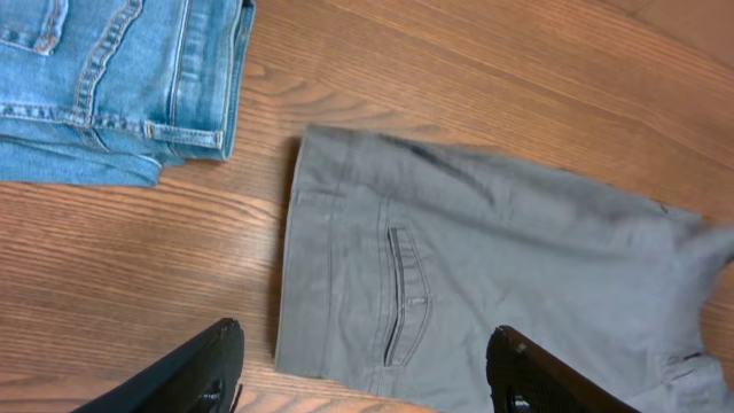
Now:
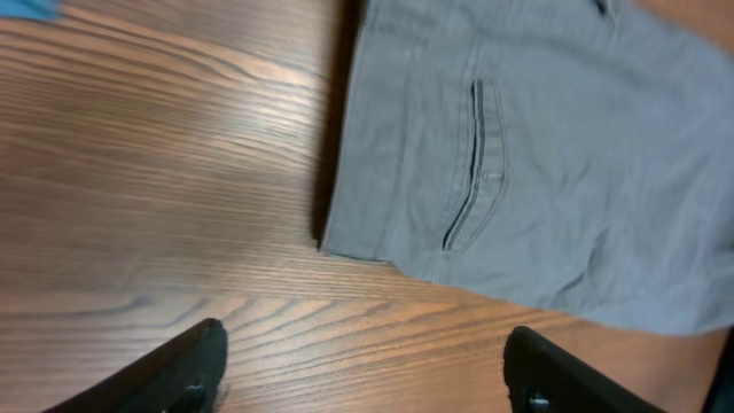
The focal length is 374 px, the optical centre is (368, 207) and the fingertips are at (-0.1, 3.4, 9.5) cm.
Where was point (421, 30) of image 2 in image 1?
[335, 200]
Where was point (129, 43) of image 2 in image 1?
[196, 197]
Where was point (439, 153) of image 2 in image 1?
[365, 286]
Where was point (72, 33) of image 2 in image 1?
[163, 193]
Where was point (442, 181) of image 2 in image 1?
[371, 308]
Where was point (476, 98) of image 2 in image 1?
[392, 241]
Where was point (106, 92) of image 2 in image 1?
[176, 229]
